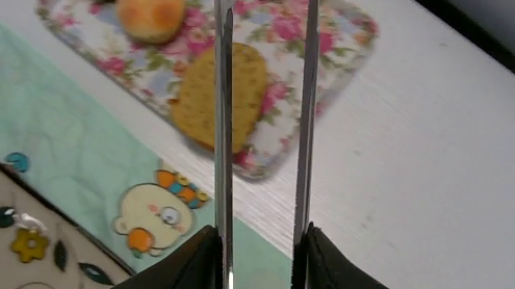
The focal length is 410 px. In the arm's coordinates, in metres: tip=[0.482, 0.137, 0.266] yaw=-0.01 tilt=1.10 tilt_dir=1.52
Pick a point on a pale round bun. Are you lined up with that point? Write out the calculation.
Pale round bun: at (150, 2)
Going straight down, the gripper lands at: (253, 262)
Error right in the picture ≈ -0.103 m
Error up in the picture ≈ 0.237 m
Picture right, in the arm's axes = (cos(yaw), sin(yaw)) = (cos(-0.01), sin(-0.01)) = (1.000, -0.010)
Picture up, in the arm's axes = (-sin(yaw), cos(yaw)) = (0.010, 1.000)
Move = error right × picture right + error up × picture up = -0.103 × (1.000, -0.010) + 0.237 × (0.010, 1.000) = (-0.101, 0.238) m
Goal = tip + move = (0.482, 0.137) + (-0.101, 0.238) = (0.381, 0.375) m
Distance to move = √((-0.101)² + 0.238²) = 0.259 m
Lined up (within 0.02 m)? 0.259 ≥ 0.02, so no
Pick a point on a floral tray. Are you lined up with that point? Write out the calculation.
Floral tray: at (78, 17)
Going straight down, the gripper lands at: (253, 262)
Error right in the picture ≈ -0.185 m
Error up in the picture ≈ 0.244 m
Picture right, in the arm's axes = (cos(yaw), sin(yaw)) = (cos(-0.01), sin(-0.01)) = (1.000, -0.010)
Picture up, in the arm's axes = (-sin(yaw), cos(yaw)) = (0.010, 1.000)
Move = error right × picture right + error up × picture up = -0.185 × (1.000, -0.010) + 0.244 × (0.010, 1.000) = (-0.183, 0.246) m
Goal = tip + move = (0.482, 0.137) + (-0.183, 0.246) = (0.299, 0.383) m
Distance to move = √((-0.183)² + 0.246²) = 0.307 m
Lined up (within 0.02 m)? 0.307 ≥ 0.02, so no
